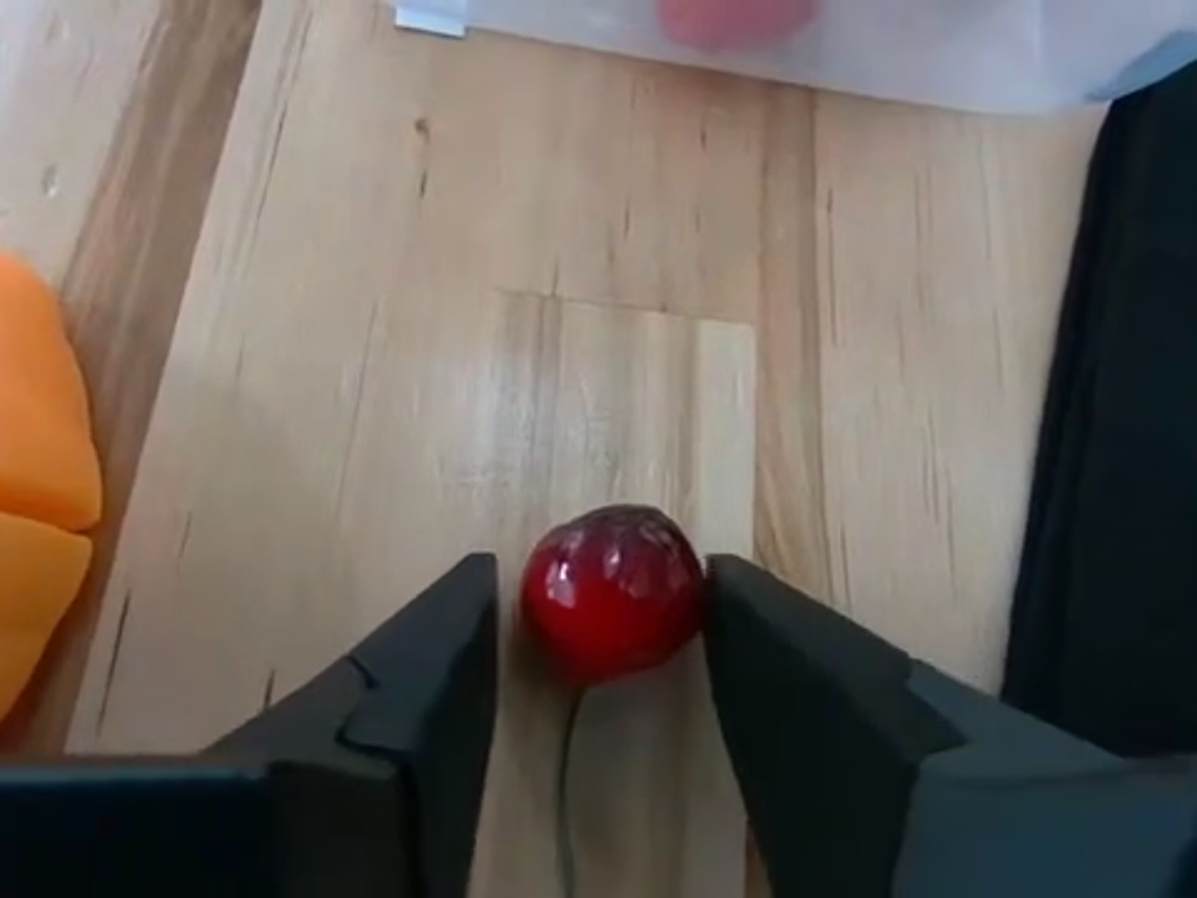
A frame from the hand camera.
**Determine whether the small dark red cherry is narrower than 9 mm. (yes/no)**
No

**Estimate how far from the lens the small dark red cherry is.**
About 95 mm

